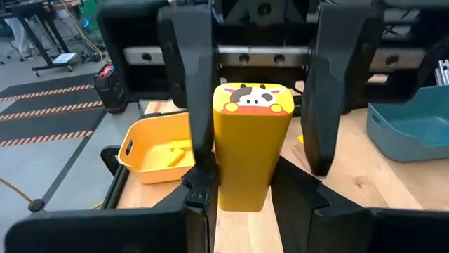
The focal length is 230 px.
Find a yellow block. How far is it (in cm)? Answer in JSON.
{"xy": [253, 105], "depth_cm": 7.5}
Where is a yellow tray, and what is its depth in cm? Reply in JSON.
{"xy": [158, 157], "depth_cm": 53.8}
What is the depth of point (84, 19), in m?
3.932
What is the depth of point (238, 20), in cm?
12.9
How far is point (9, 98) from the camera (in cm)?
313.8
